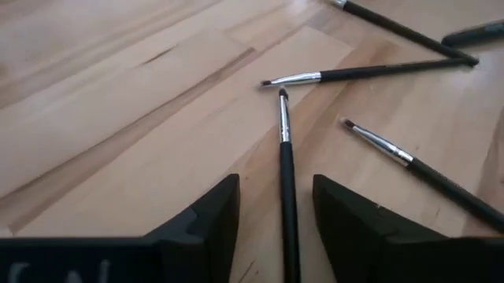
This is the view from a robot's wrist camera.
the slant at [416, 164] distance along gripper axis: 0.01 meters
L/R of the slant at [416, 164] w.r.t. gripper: right
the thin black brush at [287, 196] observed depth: 0.11 meters
